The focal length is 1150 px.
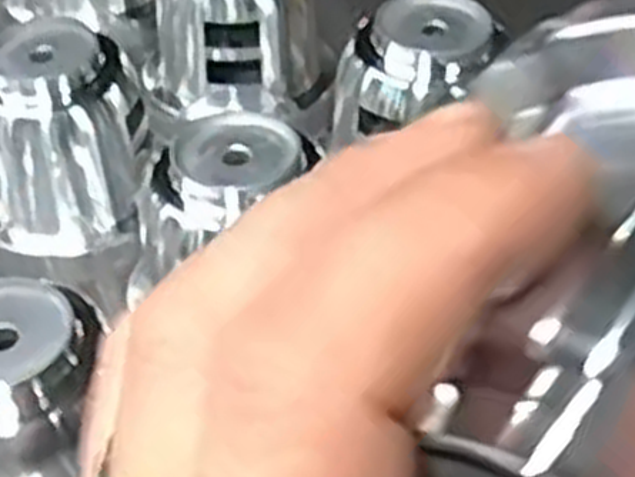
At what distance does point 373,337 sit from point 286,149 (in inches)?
11.91

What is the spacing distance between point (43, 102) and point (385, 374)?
1.200 ft

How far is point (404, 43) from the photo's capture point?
0.447 meters

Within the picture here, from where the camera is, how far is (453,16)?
462mm

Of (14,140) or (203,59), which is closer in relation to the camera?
(14,140)

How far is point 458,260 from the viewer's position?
108 mm

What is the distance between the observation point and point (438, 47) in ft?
1.466

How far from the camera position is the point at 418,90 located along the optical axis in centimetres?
44.8

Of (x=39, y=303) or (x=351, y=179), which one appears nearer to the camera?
(x=351, y=179)

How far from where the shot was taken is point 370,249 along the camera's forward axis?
10.7 centimetres

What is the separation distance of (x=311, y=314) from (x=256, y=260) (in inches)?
0.89

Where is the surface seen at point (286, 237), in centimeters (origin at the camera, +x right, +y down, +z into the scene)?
(-0.3, 0.0, 12.6)

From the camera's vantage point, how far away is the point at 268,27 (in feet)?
1.704

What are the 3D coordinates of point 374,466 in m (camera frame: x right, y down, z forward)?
(0.005, 0.020, 0.102)

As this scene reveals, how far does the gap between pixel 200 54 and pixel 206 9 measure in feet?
0.066

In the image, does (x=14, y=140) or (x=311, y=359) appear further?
(x=14, y=140)

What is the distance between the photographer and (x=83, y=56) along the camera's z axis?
0.453 metres

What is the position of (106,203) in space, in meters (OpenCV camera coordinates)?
(-0.088, -0.015, 0.473)

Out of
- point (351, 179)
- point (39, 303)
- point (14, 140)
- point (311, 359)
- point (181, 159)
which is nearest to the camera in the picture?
point (311, 359)

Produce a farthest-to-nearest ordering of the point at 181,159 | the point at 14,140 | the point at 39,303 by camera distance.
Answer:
the point at 14,140
the point at 181,159
the point at 39,303

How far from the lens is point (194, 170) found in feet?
1.284

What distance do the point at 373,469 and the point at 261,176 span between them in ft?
0.973
